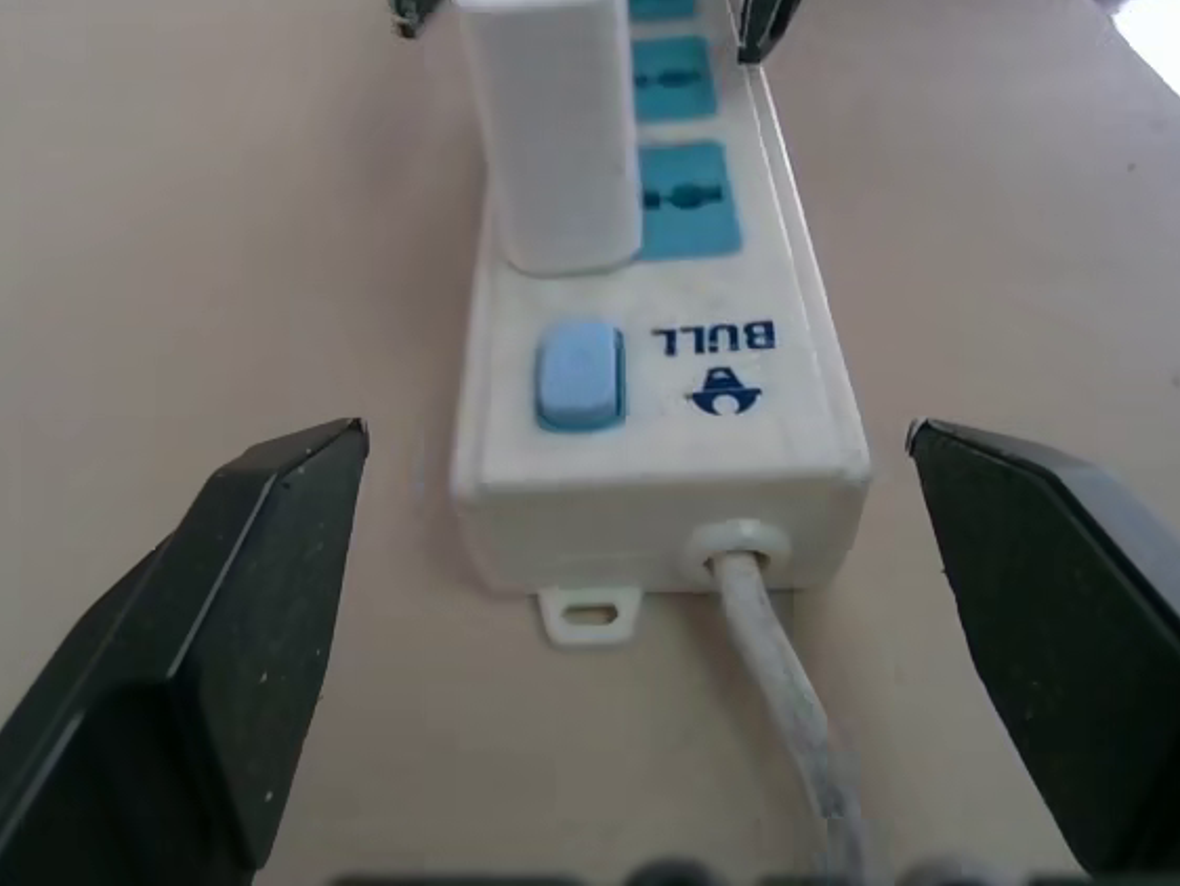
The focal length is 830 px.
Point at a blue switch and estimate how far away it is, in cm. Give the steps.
Pixel: (580, 362)
Edges: (536, 375), (622, 375)
Size in pixels = 622 − 536 = 86 px
Physical size ≈ 1.2 cm
Distance = focal length × physical size / size in pixels = 830 × 1.2 / 86 = 11.6 cm
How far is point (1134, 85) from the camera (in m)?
0.205
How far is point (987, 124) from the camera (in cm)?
20.1
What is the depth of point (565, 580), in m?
0.125
